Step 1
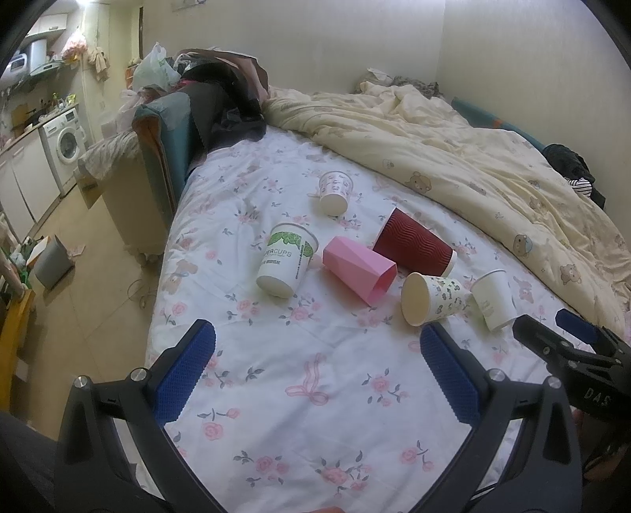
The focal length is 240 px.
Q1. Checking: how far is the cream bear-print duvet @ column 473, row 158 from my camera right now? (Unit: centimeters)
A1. 66.9 centimetres.

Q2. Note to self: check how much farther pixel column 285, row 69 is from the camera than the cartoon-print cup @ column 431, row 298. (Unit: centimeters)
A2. 91.9 centimetres.

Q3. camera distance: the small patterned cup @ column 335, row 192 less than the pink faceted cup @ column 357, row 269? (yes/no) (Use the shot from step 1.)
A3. No.

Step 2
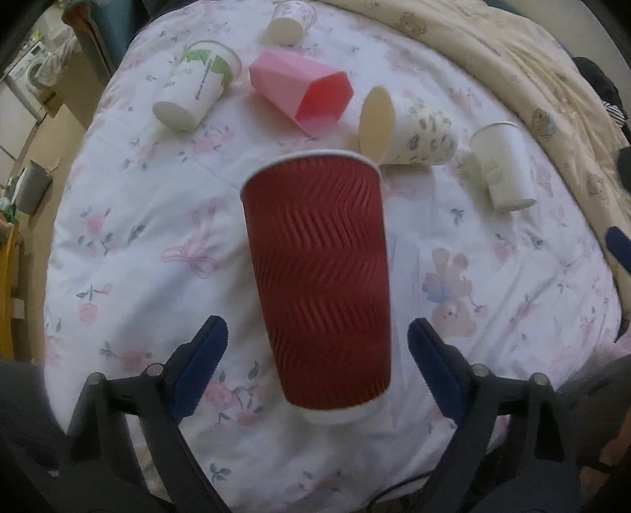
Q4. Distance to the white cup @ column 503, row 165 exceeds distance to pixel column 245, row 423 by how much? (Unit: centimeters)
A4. 4.5 centimetres.

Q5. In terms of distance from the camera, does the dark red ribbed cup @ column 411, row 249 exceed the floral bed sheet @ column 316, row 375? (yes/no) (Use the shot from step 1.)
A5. Yes.

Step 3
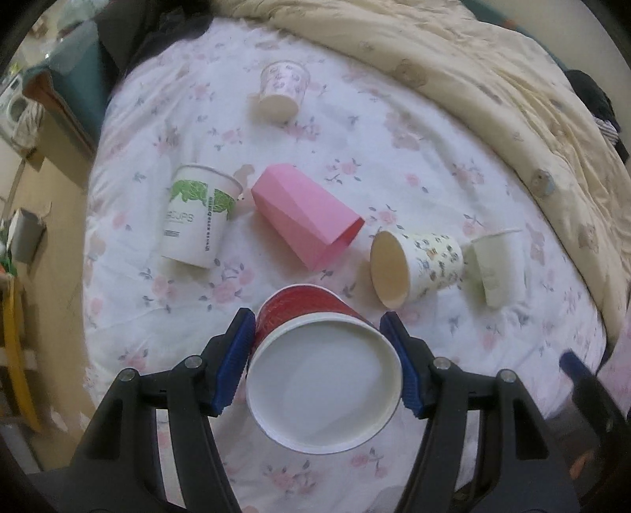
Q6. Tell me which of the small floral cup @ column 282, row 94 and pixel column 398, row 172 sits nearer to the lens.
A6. The small floral cup @ column 282, row 94.

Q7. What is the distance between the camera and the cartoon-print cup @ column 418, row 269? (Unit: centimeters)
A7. 17.6 centimetres.

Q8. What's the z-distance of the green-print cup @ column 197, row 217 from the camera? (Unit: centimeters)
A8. 18.0 centimetres.

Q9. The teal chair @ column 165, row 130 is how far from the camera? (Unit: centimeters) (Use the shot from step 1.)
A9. 36.4 centimetres.

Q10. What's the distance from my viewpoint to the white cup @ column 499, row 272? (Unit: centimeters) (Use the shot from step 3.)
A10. 20.6 centimetres.

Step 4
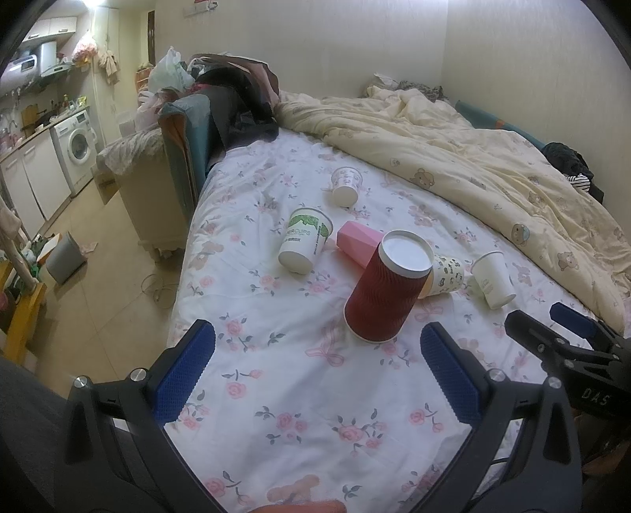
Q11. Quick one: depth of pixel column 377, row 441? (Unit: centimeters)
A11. 18.8 centimetres.

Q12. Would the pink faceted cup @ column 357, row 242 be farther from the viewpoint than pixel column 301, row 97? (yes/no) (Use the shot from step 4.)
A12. No.

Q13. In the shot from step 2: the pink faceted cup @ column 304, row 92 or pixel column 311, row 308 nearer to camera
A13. Pixel column 311, row 308.

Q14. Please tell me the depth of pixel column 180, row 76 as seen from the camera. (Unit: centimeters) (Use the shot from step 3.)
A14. 29.5 centimetres.

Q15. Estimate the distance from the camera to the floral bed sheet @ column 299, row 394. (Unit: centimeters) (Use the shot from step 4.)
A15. 22.5 centimetres.

